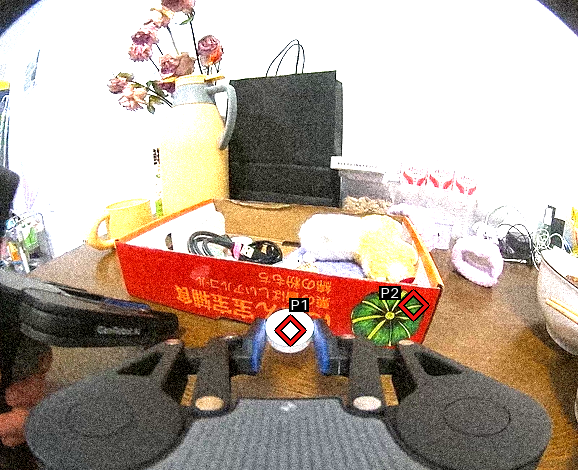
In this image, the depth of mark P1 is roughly 14.1 cm.
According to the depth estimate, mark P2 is 19.3 cm from the camera.
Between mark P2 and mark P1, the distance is 10.9 cm.
